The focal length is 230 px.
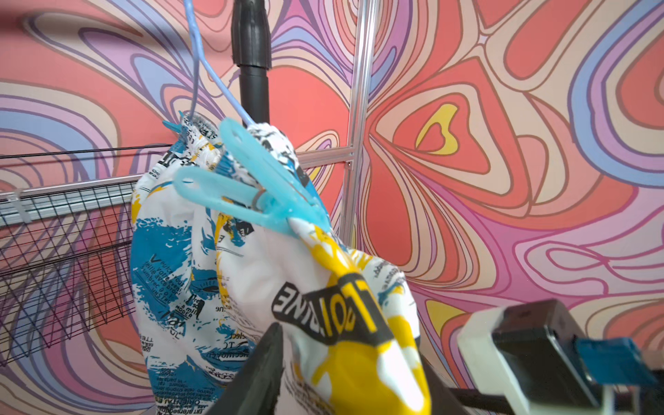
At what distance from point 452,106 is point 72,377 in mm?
805

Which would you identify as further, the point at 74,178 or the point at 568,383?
the point at 74,178

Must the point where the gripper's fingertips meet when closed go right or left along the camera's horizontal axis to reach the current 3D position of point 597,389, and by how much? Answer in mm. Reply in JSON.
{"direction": "right", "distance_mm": 108}

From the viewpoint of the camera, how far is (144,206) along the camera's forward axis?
22.3 centimetres

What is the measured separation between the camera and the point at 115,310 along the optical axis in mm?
402

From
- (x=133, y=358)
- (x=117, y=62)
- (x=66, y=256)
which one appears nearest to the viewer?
(x=117, y=62)

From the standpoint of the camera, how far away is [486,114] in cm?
41.1

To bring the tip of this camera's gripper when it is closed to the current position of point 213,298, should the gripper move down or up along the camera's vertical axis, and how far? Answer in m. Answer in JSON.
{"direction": "down", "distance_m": 0.034}

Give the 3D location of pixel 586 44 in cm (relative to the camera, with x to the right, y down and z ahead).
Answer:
(34.0, -20.2, 31.0)

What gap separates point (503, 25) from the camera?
0.368 m

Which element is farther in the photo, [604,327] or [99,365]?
[99,365]

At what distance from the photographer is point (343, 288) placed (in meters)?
0.075

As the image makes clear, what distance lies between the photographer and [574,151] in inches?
13.43

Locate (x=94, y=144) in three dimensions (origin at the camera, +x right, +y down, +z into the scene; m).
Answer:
(-0.333, -0.079, 0.323)

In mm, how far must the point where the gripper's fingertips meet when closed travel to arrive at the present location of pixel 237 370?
185

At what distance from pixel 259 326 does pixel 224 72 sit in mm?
424

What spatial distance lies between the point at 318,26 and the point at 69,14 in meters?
0.377

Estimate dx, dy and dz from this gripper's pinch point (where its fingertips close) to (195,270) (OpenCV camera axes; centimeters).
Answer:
(-13.1, 0.9, 12.5)

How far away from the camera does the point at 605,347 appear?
98mm

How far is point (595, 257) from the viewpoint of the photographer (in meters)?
0.350

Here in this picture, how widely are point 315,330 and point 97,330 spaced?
524 mm

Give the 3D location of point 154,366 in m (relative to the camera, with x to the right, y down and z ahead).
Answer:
(-0.180, 0.152, 0.232)

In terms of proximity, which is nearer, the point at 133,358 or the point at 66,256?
the point at 66,256

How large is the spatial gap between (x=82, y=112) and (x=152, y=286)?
0.865 ft

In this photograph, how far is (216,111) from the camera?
0.412 m

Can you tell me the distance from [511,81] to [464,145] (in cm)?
11.3

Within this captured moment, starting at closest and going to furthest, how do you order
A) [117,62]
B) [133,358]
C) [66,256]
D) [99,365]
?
[117,62] → [66,256] → [99,365] → [133,358]
